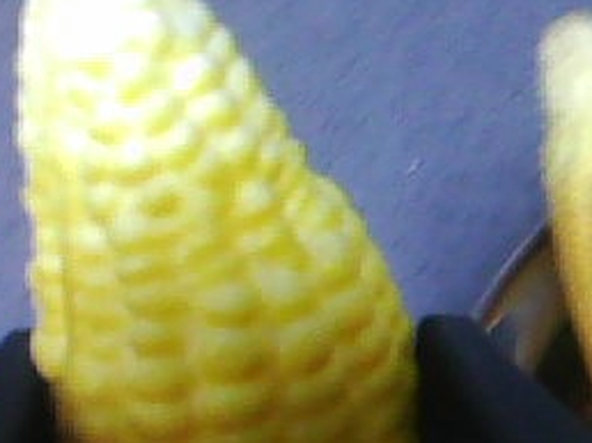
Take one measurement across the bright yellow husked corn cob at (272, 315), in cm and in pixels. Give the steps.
True span ≈ 3.7 cm
Opposite edges: (36, 343), (401, 301)
Span in the image = √((401 − 36)² + (343 − 301)²) = 367 px
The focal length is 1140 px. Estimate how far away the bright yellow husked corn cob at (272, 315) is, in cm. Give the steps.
Depth = focal length × true span / span in the image = 1140 × 3.7 / 367 = 11.5 cm
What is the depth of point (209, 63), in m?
0.106
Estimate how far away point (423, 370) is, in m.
0.112
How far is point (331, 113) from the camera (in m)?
0.494
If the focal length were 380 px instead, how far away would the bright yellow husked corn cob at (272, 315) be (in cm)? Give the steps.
Depth = focal length × true span / span in the image = 380 × 3.7 / 367 = 3.8 cm
